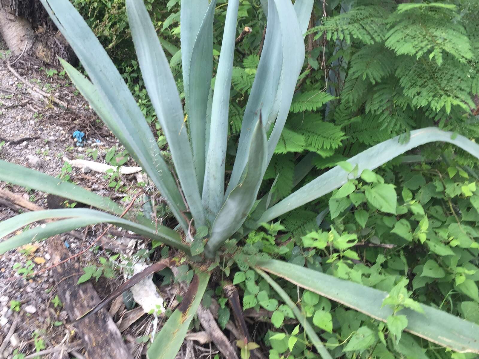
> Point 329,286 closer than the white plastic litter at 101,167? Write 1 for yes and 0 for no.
1
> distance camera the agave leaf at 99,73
Approximately 121 cm.
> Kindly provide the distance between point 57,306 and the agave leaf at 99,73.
My estimate is 75 cm.
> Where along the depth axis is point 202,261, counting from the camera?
Approximately 130 cm.
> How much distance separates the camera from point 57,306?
Estimated at 132 cm.
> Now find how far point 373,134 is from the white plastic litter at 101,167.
It's about 111 cm.
